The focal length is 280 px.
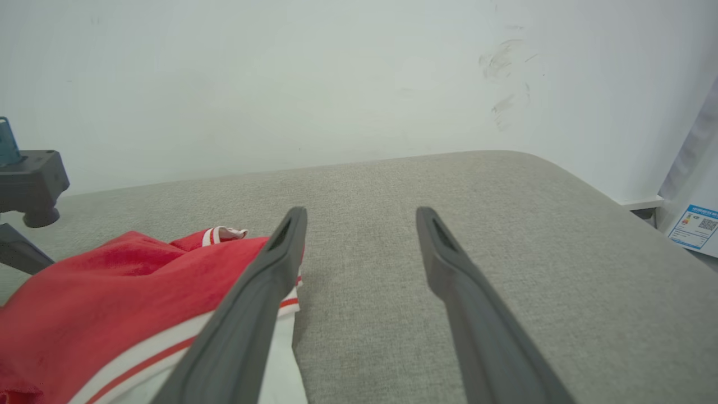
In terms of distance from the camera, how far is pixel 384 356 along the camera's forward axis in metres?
0.172

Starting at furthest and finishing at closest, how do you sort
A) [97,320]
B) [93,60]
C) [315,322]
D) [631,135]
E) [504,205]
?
[631,135] > [93,60] > [504,205] > [315,322] > [97,320]

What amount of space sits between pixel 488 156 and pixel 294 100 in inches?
14.72

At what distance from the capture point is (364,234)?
26.5 cm

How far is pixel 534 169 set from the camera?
37.1 centimetres

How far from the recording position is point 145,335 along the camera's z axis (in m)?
0.127

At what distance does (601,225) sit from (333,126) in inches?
18.18

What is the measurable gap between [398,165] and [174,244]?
0.971ft

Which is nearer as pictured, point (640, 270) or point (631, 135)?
point (640, 270)

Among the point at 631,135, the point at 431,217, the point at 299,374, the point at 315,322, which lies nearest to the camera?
the point at 431,217

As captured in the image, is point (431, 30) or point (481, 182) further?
point (431, 30)

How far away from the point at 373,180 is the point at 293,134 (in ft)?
0.937

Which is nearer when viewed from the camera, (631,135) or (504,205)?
(504,205)

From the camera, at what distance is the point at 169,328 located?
13.1 cm

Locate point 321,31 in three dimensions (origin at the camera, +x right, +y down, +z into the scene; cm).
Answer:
(-6.4, -30.0, 48.2)

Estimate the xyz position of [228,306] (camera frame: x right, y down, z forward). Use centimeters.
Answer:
(-3.2, 2.6, 6.6)

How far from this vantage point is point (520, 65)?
1.736ft

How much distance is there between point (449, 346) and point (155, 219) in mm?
340

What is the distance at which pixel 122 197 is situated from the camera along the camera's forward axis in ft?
1.264

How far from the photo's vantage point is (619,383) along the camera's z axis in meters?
0.148

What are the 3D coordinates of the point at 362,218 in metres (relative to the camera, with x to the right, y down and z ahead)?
(0.005, 0.020, 0.287)

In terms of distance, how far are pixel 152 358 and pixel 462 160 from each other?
0.409 meters

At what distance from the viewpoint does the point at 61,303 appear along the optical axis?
0.424 ft
